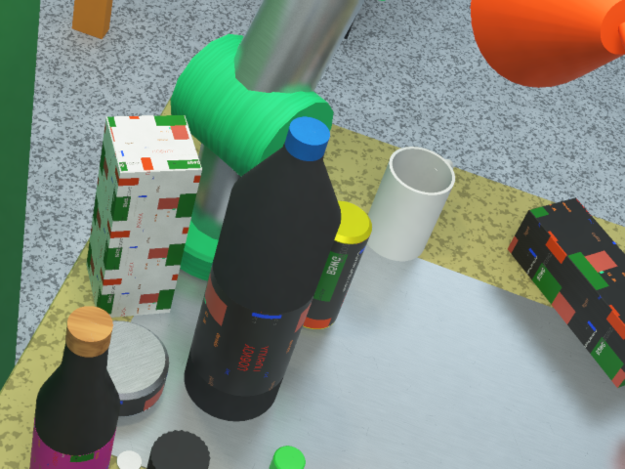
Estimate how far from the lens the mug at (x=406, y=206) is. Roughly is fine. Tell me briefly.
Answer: About 43 in from the camera.
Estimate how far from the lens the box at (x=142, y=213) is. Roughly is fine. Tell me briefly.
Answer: About 36 in from the camera.
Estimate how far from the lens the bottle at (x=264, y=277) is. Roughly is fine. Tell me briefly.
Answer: About 33 in from the camera.
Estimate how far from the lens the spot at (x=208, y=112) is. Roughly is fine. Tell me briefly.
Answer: About 38 in from the camera.
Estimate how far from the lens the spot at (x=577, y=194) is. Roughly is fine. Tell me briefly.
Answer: About 103 in from the camera.
